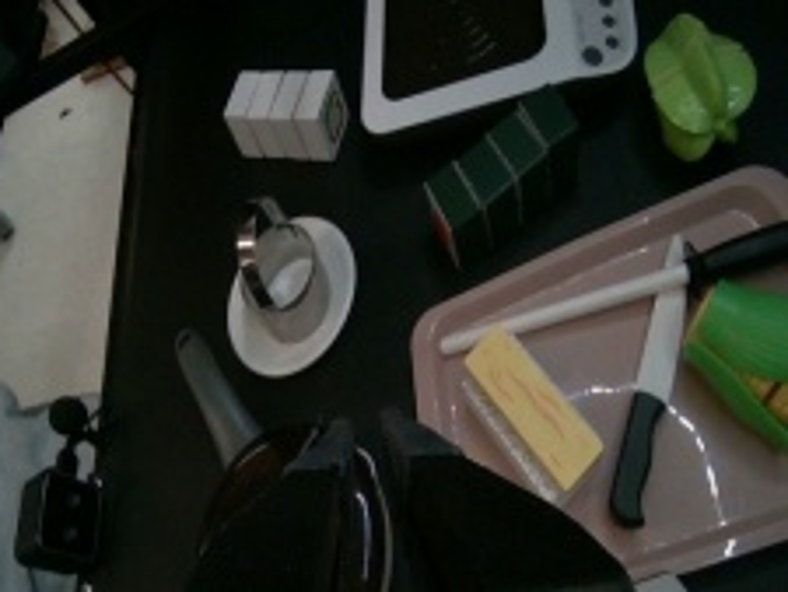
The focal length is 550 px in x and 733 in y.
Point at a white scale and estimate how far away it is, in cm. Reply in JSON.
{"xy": [495, 19], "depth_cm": 38.1}
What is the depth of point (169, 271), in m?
0.457
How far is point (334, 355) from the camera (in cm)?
36.8
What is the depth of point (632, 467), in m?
0.265
